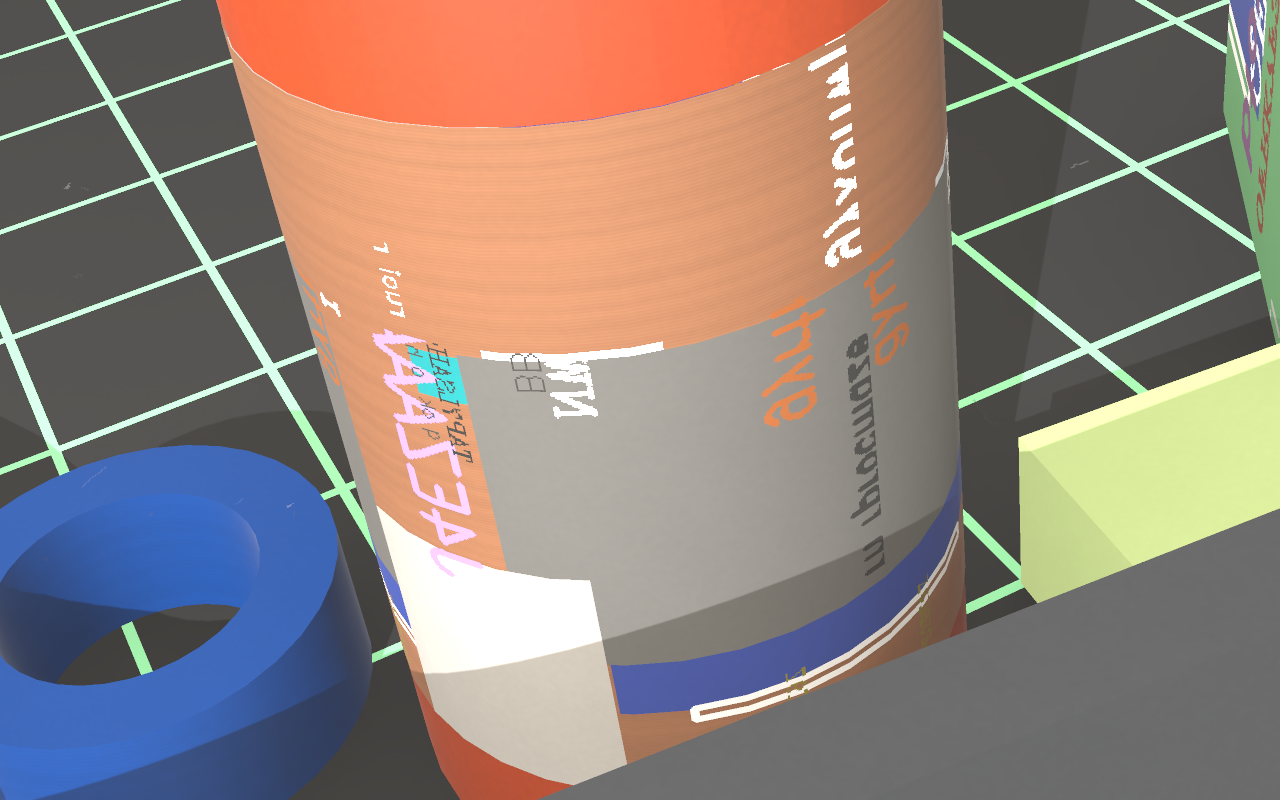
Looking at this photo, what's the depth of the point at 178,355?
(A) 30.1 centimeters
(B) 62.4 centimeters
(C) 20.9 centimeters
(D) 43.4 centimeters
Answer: A
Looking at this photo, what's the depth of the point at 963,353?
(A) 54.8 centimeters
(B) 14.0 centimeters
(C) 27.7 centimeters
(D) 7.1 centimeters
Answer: C
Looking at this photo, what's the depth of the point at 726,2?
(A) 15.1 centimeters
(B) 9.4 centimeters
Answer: A
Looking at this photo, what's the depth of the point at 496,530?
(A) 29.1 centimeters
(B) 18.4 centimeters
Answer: B
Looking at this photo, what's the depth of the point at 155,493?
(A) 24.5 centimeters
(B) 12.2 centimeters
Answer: A
